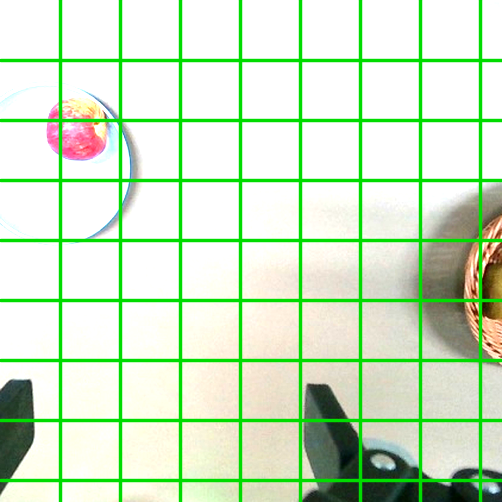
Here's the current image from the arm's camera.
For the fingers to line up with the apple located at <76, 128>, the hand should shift 12.6 centimeters left.
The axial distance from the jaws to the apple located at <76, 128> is 36.1 centimeters.
